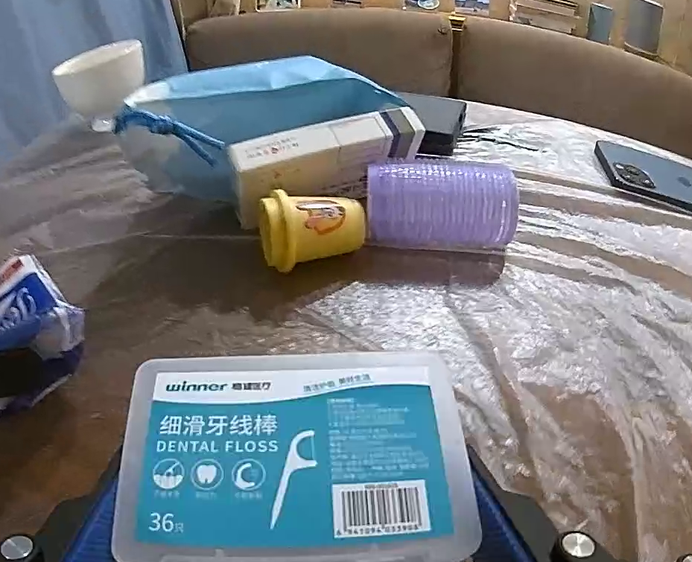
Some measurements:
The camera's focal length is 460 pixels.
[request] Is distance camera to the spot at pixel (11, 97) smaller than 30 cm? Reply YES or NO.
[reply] NO.
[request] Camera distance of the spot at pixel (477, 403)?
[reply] 15.3 cm.
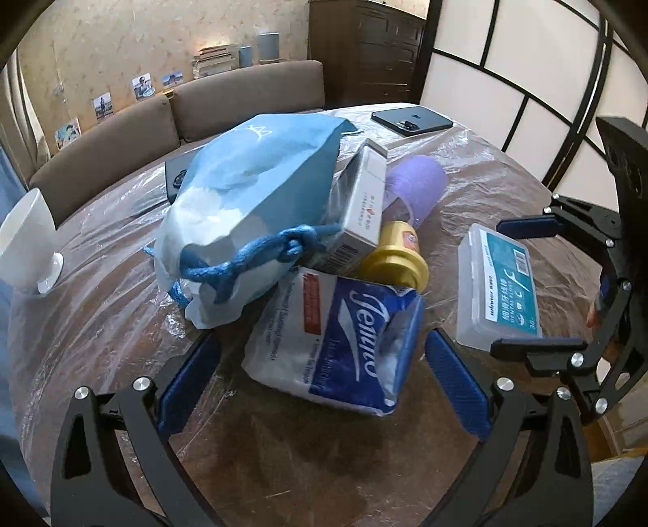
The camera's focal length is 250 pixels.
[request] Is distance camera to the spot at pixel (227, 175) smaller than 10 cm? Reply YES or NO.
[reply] YES.
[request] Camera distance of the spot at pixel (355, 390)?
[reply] 8.6 cm.
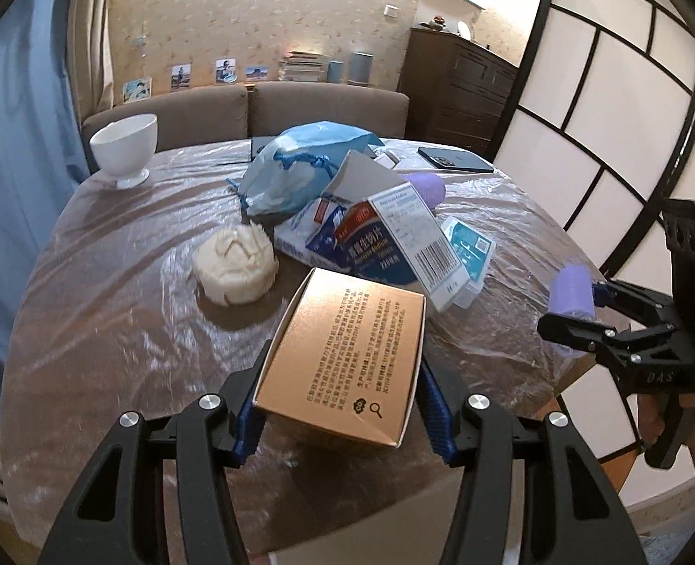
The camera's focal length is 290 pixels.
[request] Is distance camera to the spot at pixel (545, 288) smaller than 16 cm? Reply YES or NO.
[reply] NO.
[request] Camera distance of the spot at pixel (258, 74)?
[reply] 123.7 cm.
